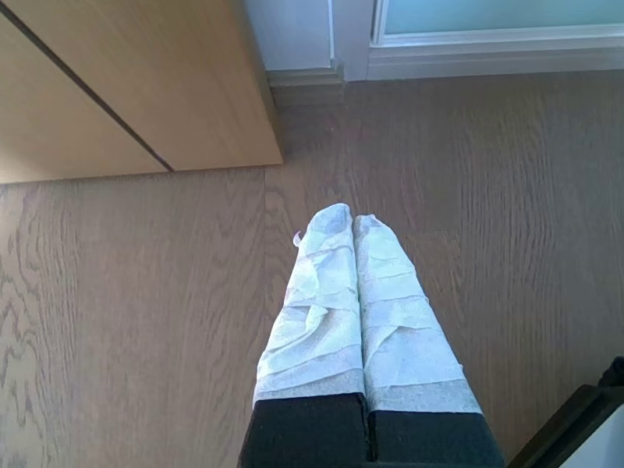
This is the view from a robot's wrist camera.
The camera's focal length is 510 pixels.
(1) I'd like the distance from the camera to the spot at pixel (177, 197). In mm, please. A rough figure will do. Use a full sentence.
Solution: From the look of it, the spot at pixel (177, 197) is 722 mm from the camera.
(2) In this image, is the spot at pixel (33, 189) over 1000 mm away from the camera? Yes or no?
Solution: no
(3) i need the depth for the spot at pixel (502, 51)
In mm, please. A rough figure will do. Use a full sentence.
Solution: From the look of it, the spot at pixel (502, 51) is 694 mm from the camera.
